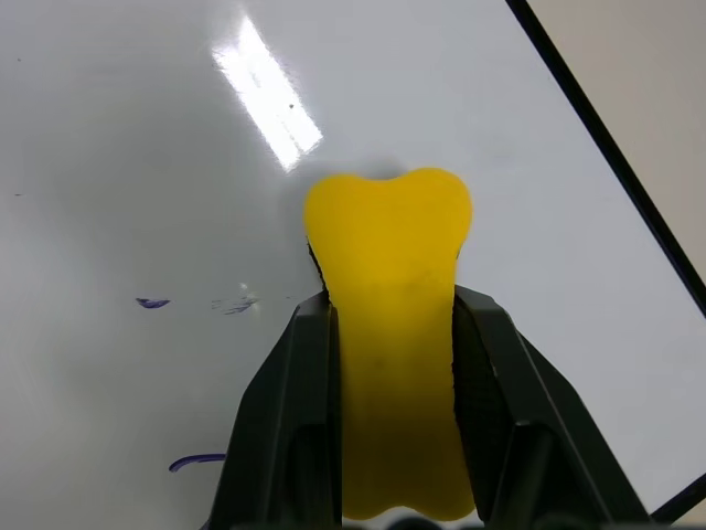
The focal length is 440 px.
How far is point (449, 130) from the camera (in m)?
0.103
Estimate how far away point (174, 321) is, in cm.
9.7
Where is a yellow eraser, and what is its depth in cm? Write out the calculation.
Location: (386, 237)
Endpoints: (388, 180), (390, 507)
Size in the image = √((390 − 388)² + (507 − 180)²) = 327 px
True size ≈ 6.3 cm
Depth = focal length × true size ÷ size in the image = 440 × 6.3 ÷ 327 = 8.5 cm
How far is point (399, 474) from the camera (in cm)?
8.2
